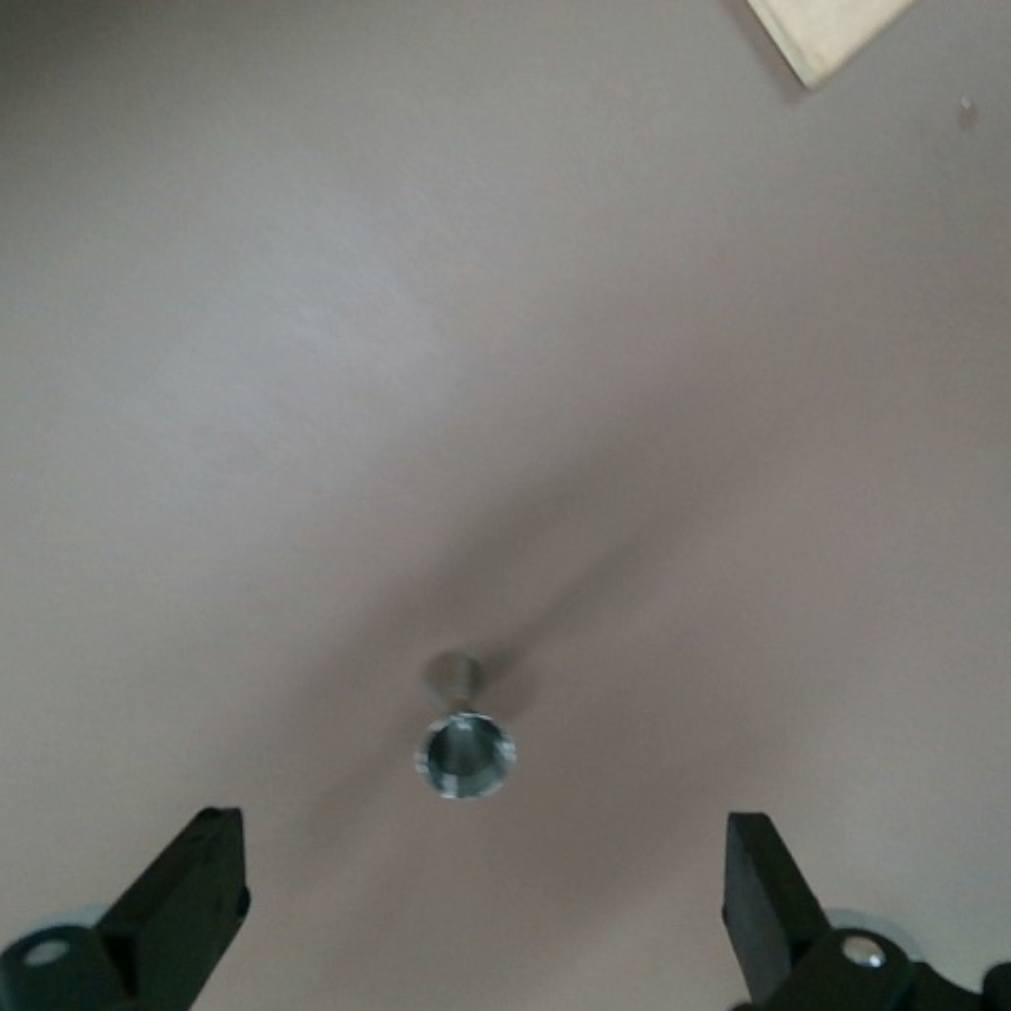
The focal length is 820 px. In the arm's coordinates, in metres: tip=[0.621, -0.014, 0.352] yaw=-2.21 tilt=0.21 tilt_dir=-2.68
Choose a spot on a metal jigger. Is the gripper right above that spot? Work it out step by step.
Metal jigger: at (480, 739)
Going straight down, the gripper lands at: (417, 515)
Error right in the picture ~ 0.024 m
Error up in the picture ~ -0.104 m
Picture right, in the arm's axes = (cos(yaw), sin(yaw)) = (cos(-2.21), sin(-2.21)) = (-0.597, -0.803)
Picture up, in the arm's axes = (-sin(yaw), cos(yaw)) = (0.803, -0.597)
Move = error right * picture right + error up * picture up = 0.024 * (-0.597, -0.803) + (-0.104) * (0.803, -0.597) = (-0.098, 0.043) m
Target = tip + move = (0.621, -0.014) + (-0.098, 0.043) = (0.523, 0.029) m
Length of the move = sqrt((-0.098)**2 + 0.043**2) = 0.107 m
Lined up (within 0.02 m)? 0.107 >= 0.02, so no
